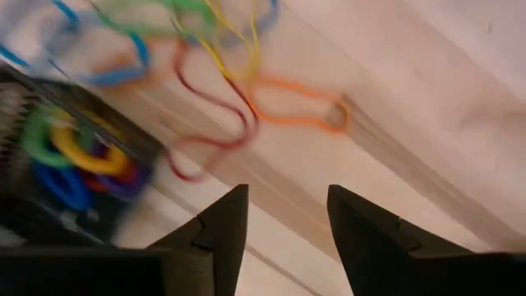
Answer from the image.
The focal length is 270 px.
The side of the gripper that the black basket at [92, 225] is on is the left.
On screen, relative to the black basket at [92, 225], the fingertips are higher.
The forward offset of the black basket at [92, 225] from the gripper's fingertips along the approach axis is 0.097 m.
